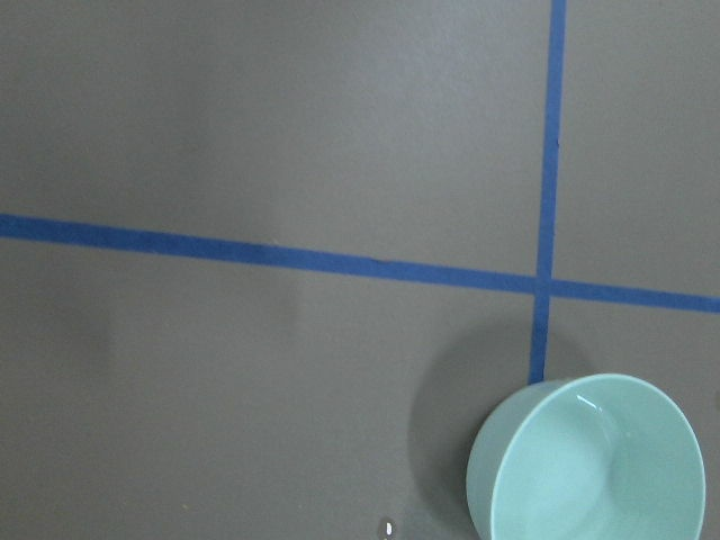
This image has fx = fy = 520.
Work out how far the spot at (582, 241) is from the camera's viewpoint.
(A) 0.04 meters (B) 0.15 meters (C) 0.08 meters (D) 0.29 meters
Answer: (D) 0.29 meters
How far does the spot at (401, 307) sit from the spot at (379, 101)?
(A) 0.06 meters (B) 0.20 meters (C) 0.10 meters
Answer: (C) 0.10 meters
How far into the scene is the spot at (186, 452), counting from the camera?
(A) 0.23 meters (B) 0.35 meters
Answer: (A) 0.23 meters
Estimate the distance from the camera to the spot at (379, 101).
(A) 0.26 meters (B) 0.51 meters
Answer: (A) 0.26 meters
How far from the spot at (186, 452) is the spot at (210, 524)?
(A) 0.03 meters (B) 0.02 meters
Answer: (A) 0.03 meters
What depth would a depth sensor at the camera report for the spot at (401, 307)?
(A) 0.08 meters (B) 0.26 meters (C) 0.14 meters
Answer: (B) 0.26 meters
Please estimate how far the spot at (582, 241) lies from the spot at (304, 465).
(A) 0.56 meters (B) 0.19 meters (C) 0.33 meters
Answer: (B) 0.19 meters
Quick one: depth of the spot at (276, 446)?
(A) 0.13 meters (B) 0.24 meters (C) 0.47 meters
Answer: (B) 0.24 meters
